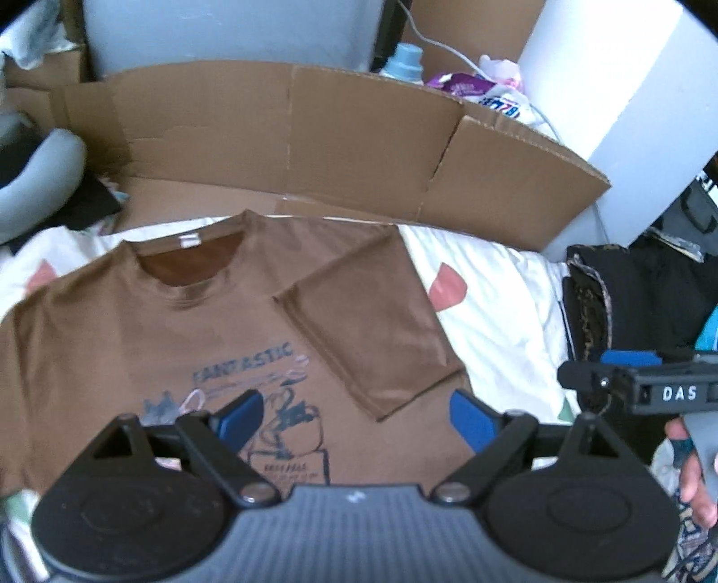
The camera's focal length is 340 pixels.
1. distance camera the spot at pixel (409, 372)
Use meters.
0.369 m
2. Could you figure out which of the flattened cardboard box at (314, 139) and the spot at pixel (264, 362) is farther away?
The flattened cardboard box at (314, 139)
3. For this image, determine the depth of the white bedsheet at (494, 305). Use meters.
0.435 m
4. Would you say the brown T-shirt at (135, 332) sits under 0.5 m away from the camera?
Yes
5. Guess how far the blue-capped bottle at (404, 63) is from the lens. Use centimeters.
36.5 cm
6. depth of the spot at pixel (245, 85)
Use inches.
13.0 in
